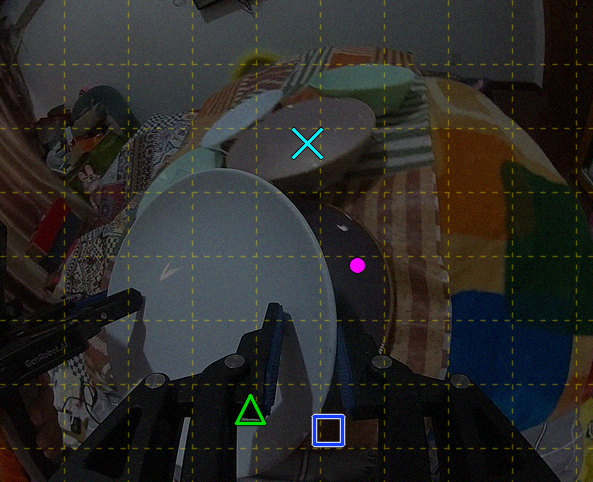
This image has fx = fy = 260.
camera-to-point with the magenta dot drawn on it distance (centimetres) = 17.5
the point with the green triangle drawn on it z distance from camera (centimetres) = 6.2
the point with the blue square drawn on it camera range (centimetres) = 14.2
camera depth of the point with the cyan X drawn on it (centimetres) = 28.5
